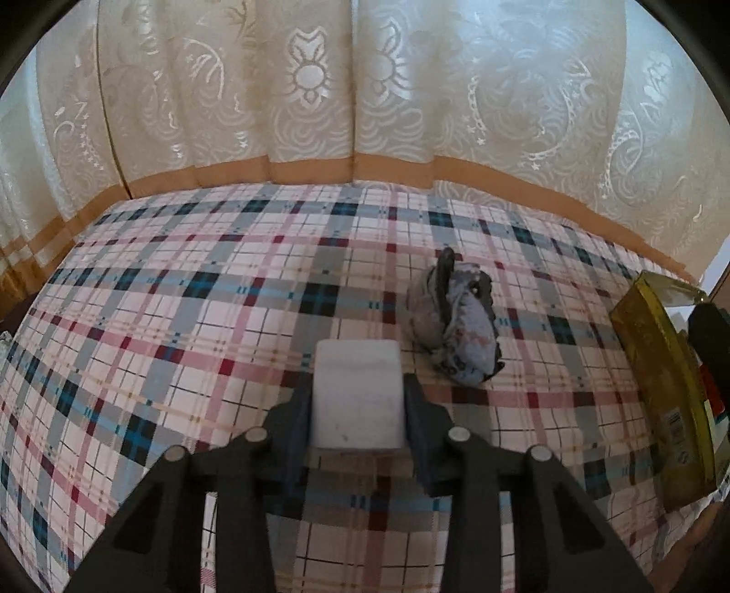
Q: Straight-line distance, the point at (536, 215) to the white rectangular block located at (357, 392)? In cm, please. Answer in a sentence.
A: Measured in 3D, the distance from the point at (536, 215) to the white rectangular block located at (357, 392) is 29.0cm.
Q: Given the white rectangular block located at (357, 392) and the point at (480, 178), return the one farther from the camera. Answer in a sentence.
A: Of the white rectangular block located at (357, 392) and the point at (480, 178), the more remote from the camera is the point at (480, 178).
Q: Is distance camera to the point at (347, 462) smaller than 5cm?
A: no
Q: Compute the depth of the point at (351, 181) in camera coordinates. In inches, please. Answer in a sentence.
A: From the viewpoint of this photo, the point at (351, 181) is 10.5in away.
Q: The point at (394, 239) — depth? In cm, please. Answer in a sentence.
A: From where the picture was taken, the point at (394, 239) is about 20.6cm away.
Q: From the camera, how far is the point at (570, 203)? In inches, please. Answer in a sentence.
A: Looking through the camera, the point at (570, 203) is about 9.5in away.
